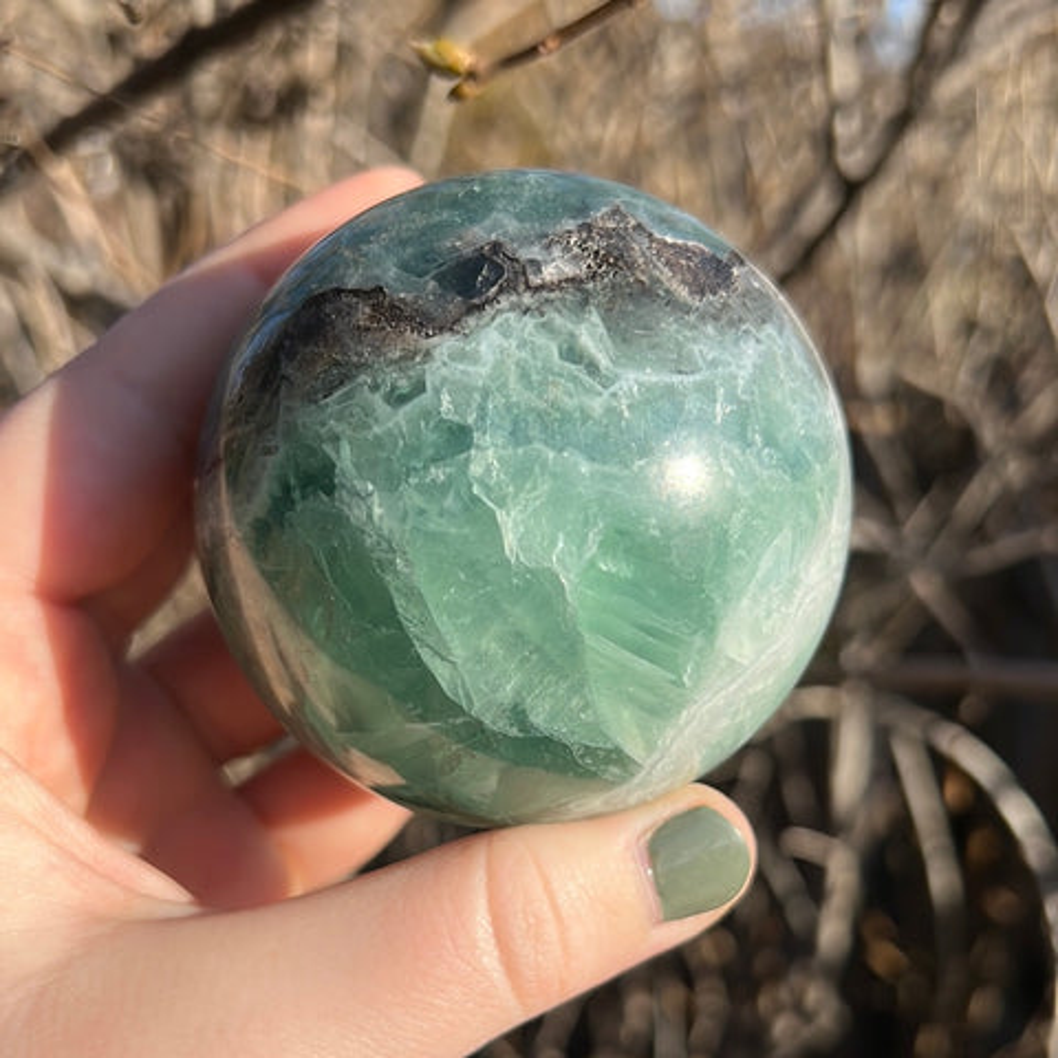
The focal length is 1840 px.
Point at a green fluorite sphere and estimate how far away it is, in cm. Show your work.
Pixel: (525, 499)
Endpoints: (256, 679), (794, 318)
Apparent span = √((794 − 256)² + (679 − 318)²) = 648 px
Real span ≈ 7.0 cm
Depth = focal length × real span ÷ apparent span = 1840 × 7.0 ÷ 648 = 19.9 cm
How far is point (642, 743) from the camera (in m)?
0.203
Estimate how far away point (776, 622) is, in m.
0.205
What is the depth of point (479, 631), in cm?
19.5
